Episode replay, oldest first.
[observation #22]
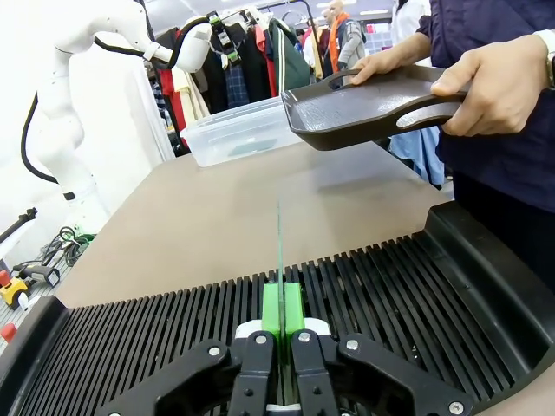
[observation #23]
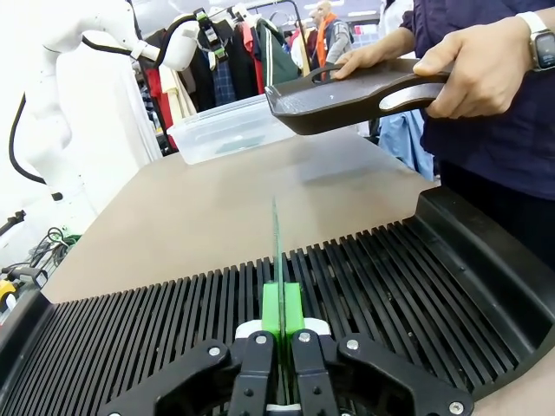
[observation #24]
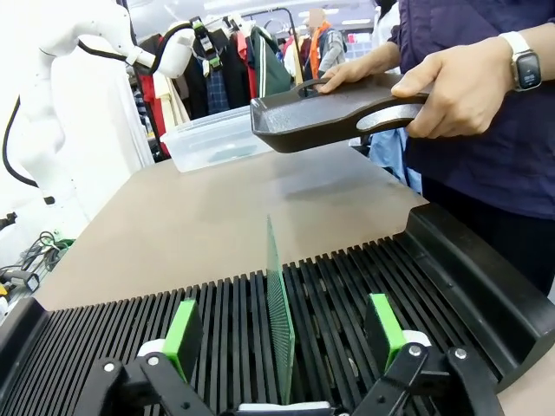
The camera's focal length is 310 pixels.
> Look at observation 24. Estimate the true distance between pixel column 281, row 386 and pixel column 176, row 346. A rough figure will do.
0.10 metres.
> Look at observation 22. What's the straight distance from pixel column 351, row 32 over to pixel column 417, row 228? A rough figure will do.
2.99 metres.
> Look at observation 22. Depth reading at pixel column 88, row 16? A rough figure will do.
0.63 metres.
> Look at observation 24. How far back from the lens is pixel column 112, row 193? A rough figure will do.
1.85 metres.
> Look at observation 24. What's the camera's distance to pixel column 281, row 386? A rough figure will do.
0.17 metres.
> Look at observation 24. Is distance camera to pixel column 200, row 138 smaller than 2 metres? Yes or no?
Yes.
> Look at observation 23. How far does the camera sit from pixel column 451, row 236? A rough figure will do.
0.22 metres.
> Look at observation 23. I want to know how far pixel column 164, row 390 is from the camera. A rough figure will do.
0.08 metres.
